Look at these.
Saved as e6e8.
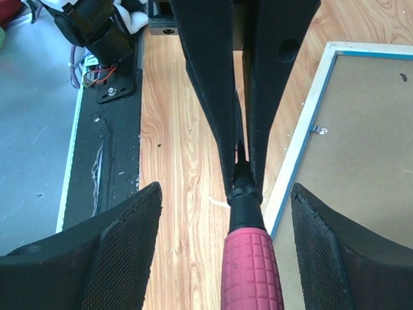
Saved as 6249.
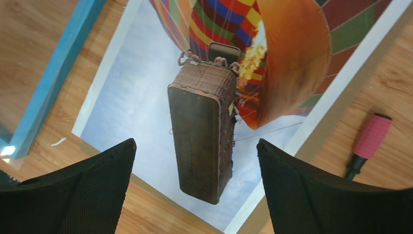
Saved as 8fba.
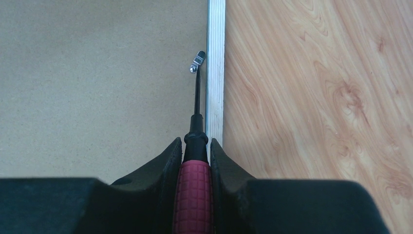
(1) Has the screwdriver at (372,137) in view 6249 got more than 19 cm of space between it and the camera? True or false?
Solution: True.
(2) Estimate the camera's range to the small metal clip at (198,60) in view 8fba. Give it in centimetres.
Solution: Approximately 20.5 cm.
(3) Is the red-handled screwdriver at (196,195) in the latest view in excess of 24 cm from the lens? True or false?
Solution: False.
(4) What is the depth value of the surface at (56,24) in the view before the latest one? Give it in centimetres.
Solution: Approximately 31.0 cm.
